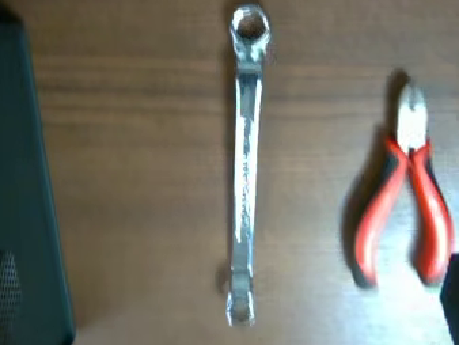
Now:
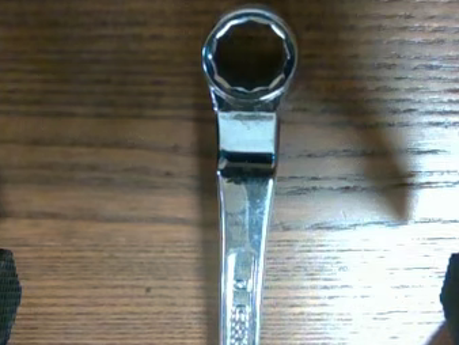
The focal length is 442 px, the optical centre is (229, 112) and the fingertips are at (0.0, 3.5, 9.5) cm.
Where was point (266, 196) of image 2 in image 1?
[257, 92]
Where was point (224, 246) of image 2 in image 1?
[238, 116]
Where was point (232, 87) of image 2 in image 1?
[242, 39]
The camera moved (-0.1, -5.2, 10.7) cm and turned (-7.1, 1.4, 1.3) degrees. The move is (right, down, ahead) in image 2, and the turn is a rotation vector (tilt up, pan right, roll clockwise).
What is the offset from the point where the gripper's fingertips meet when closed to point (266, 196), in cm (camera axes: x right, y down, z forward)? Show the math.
Same point in image 1: (257, 92)
Lens distortion: small
With the camera's turn undone = (257, 92) rotated by (7.1, -1.4, -1.3) degrees = (245, 36)
Shift in y = 36 − 196 = -160 px
Pixels from centre = 36 − 112 = -76 px
Depth = (focal length × move down − pixels from centre × move ahead) ÷ shift = (442 × (-5.2) − (-76) × 10.7) ÷ (-160) = (-2298.4 − (-813.2)) ÷ (-160) = -1485.2 ÷ (-160) = 9.3 cm
Right of the camera = (x − centre x) × depth ÷ focal length = (266 − 229) × 9.3 ÷ 442 = 0.8 cm
Down from the camera = (y − centre y) × depth ÷ focal length = (196 − 112) × 9.3 ÷ 442 = 1.8 cm
From the fingertips = (right, down, depth) − fingertips = (0.8, 1.8, 9.3) − (0.0, 3.5, 9.5) = (0.8, -1.7, -0.2) cm
Between the fingers? maybe
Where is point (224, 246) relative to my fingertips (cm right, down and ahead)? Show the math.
Same point in image 1: (238, 116)
Lens distortion: small
With the camera's turn undone = (238, 116) rotated by (7.1, -1.4, -1.3) degrees = (227, 61)
Shift in y = 61 − 246 = -185 px
Pixels from centre = 61 − 112 = -51 px
Depth = (focal length × move down − pixels from centre × move ahead) ÷ shift = (442 × (-5.2) − (-51) × 10.7) ÷ (-185) = (-2298.4 − (-545.7)) ÷ (-185) = -1752.7 ÷ (-185) = 9.5 cm
Right of the camera = (x − centre x) × depth ÷ focal length = (224 − 229) × 9.5 ÷ 442 = -0.1 cm
Down from the camera = (y − centre y) × depth ÷ focal length = (246 − 112) × 9.5 ÷ 442 = 2.9 cm
From the fingertips = (right, down, depth) − fingertips = (-0.1, 2.9, 9.5) − (0.0, 3.5, 9.5) = (-0.1, -0.6, 0.0) cm
Between the fingers? yes
